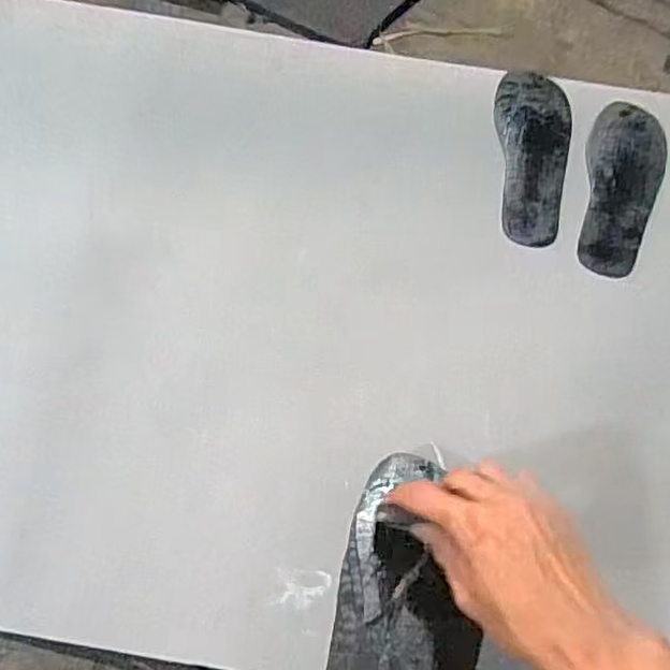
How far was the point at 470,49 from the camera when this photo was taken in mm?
893

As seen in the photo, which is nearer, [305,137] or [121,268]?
[121,268]

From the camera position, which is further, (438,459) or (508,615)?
(438,459)

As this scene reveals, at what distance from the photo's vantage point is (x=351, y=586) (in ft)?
1.61

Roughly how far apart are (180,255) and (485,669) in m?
0.48

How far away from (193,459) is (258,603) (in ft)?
0.46

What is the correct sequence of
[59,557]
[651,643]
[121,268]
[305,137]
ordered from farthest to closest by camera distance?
[305,137] → [121,268] → [59,557] → [651,643]

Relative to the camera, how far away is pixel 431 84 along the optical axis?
2.542 feet

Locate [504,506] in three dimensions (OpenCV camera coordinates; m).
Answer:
(0.104, 0.105, 0.402)

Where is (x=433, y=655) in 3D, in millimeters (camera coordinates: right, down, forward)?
(72, 236, 481)

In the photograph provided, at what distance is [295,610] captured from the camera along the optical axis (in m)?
0.51

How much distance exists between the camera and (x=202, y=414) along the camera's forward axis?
0.60m

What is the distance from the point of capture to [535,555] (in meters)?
0.38

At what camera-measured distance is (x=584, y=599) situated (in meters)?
0.37

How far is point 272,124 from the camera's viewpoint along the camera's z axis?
0.75 meters

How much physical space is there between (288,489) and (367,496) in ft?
0.26

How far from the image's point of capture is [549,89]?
0.78 m

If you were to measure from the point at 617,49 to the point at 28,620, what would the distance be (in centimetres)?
96.3

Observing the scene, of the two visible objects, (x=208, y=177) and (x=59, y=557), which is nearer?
(x=59, y=557)

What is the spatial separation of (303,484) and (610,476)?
0.28m

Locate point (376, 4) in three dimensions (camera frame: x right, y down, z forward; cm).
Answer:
(5.7, -45.5, 90.0)

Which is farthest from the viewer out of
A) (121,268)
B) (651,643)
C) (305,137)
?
(305,137)

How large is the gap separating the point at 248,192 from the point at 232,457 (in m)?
0.31
